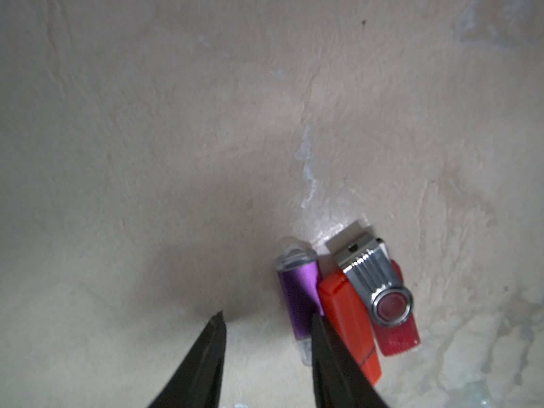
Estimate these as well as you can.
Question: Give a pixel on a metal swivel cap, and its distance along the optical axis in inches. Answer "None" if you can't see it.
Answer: (387, 293), 3.6 in

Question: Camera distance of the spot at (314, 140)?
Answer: 3.2 in

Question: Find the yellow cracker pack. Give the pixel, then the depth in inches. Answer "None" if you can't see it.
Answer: None

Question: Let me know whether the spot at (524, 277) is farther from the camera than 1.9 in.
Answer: Yes

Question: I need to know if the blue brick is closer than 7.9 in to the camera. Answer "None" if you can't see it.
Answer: None

